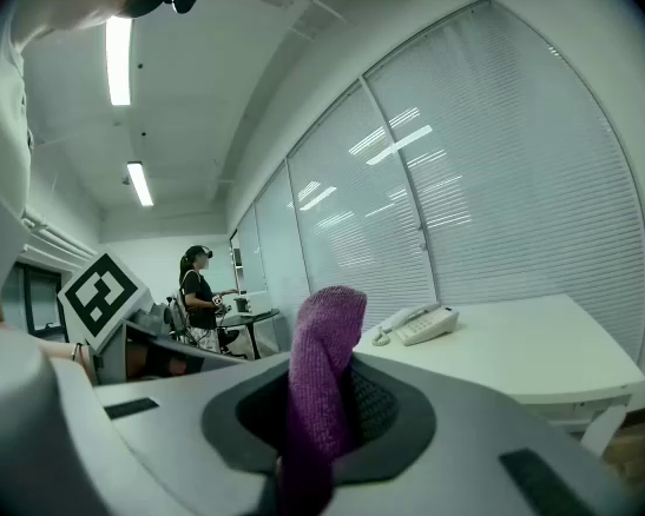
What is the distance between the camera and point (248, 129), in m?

2.448 m

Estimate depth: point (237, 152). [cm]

288.3 cm

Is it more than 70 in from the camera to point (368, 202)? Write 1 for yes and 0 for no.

0

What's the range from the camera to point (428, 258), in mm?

846 mm

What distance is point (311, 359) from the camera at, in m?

0.072 m

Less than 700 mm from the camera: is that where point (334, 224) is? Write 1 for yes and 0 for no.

0

